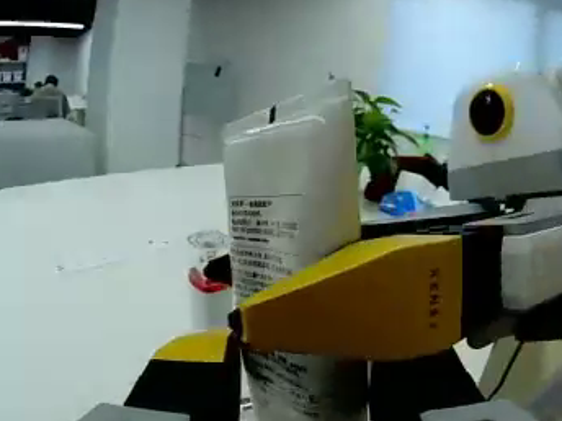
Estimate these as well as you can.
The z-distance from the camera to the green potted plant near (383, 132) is 99.2 centimeters.
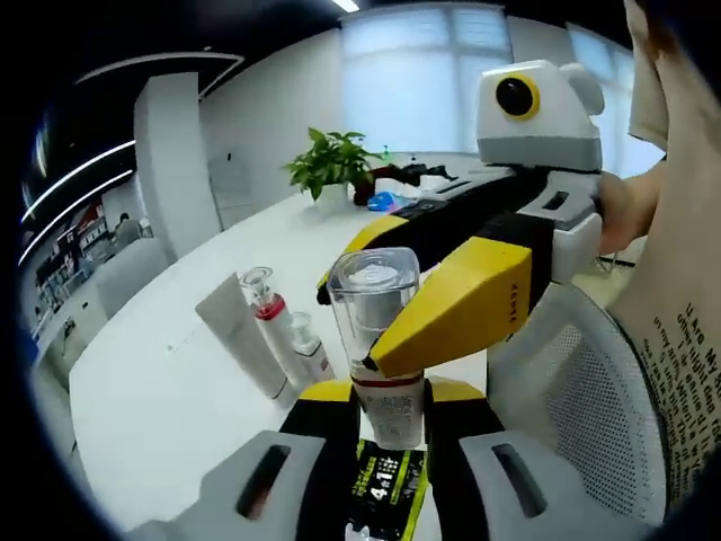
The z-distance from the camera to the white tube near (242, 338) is 20.4 centimeters.
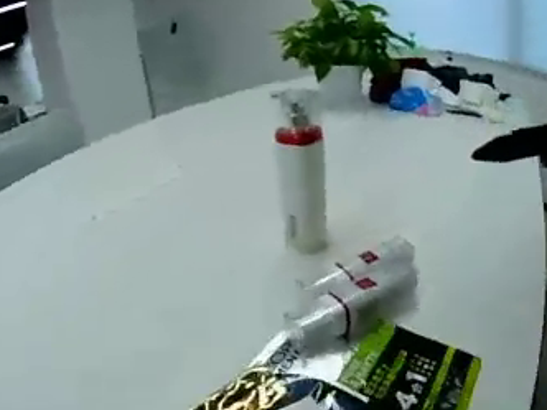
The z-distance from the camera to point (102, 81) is 244.3 centimeters.
